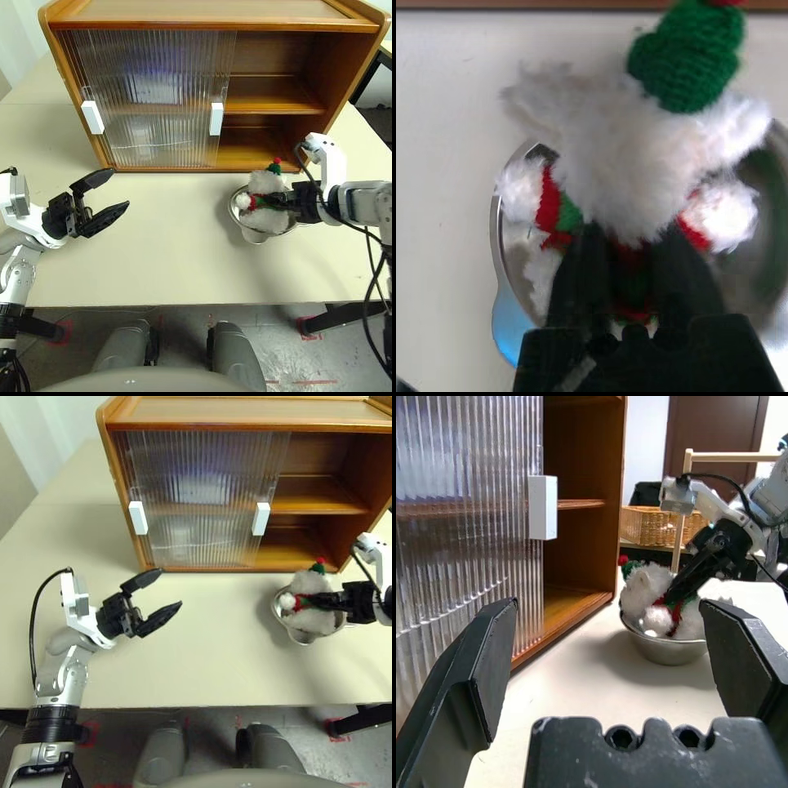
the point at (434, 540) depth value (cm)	21.4
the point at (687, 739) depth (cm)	6.3
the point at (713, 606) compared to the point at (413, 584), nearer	point at (713, 606)
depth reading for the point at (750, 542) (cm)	35.1
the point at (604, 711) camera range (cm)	26.9
